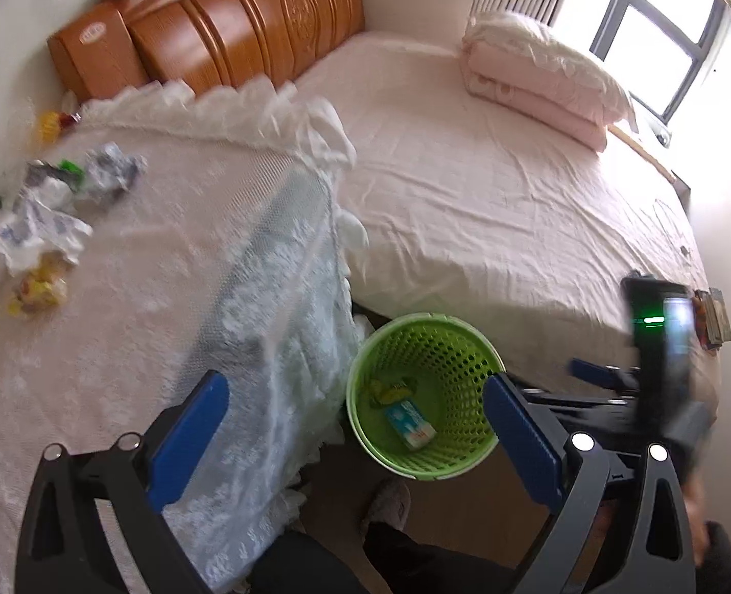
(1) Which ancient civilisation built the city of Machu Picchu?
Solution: Machu Picchu was built by the Inca in the fifteenth century.
(2) Determine the distance from the spot at pixel [195, 279] to the point at [410, 420]. (in centimetres) Digits only.
Solution: 58.6
(3) The point at [410, 420] or the green perforated bin at [463, 348]: which one is nearer the camera?
Solution: green perforated bin
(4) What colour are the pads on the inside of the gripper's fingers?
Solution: Dark blue
(5) whats closer to the camera the spot at pixel [286, 480] or the bed at [489, 205]
Solution: spot at pixel [286, 480]
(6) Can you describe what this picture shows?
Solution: A gripper's view of a bedroom shows a lace-covered surface with crumpled wrappers on it, a perforated basket on the floor holding a few discarded items, and a bed with pale pink bedding.
(7) The bed at [489, 205] from the yellow-green wrapper at [386, 391], distance, in centimetres? Digits only.
Solution: 50.3
